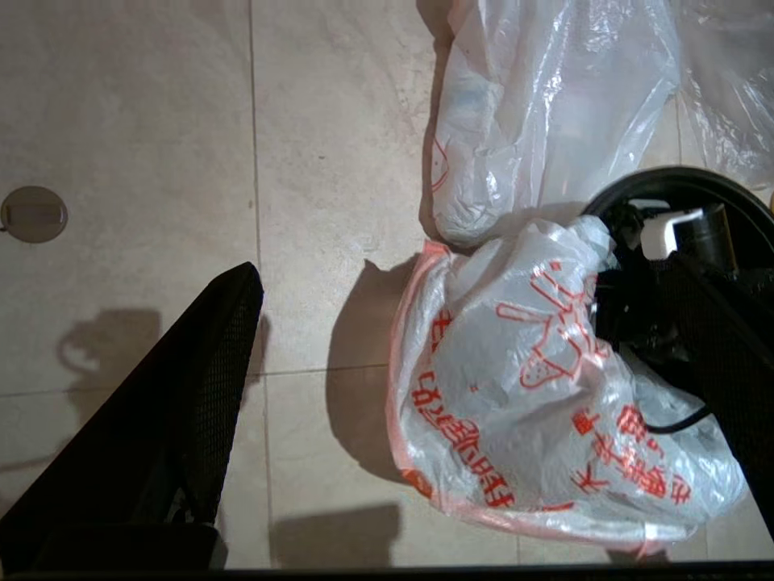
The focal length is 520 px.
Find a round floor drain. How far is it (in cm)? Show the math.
Position in the image: (34, 214)
Edges: (30, 243), (37, 185)
Apparent span = sqrt((37 - 30)^2 + (243 - 185)^2) = 58 px
Real span ≈ 6.0 cm
Distance from the camera = focal length * real span / apparent span = 520 * 6.0 / 58 = 53.8 cm
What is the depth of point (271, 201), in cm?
60.6
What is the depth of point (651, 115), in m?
0.595
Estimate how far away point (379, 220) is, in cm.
64.3
